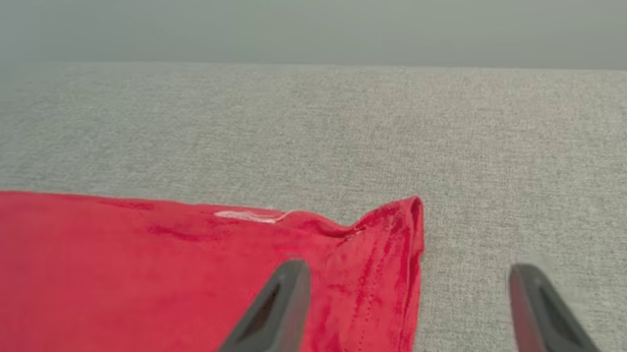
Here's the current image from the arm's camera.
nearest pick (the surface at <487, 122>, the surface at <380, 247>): the surface at <380, 247>
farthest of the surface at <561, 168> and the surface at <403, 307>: the surface at <561, 168>
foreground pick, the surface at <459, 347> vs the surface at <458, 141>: the surface at <459, 347>
